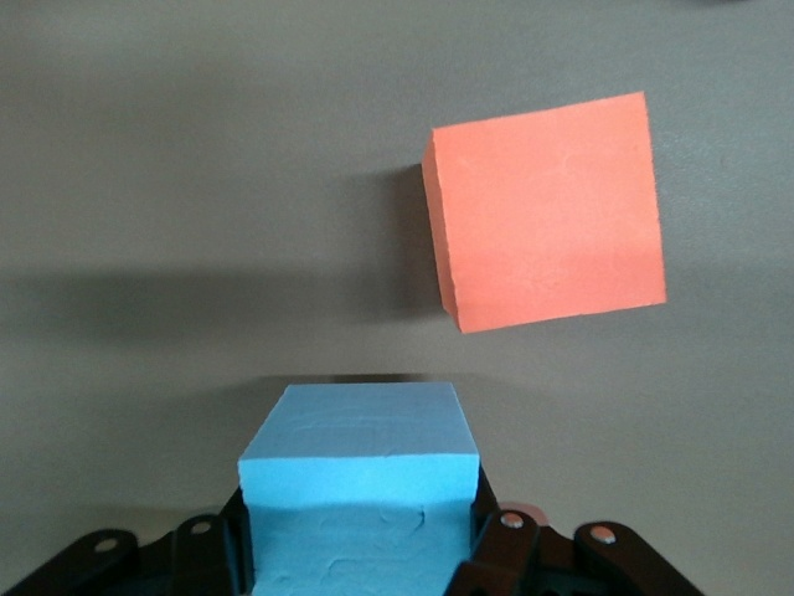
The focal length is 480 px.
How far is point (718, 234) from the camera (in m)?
0.198
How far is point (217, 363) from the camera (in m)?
0.203
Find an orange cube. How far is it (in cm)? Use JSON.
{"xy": [541, 198], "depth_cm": 13.7}
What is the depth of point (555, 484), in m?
0.212
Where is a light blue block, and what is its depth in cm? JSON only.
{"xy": [360, 474], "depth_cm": 11.9}
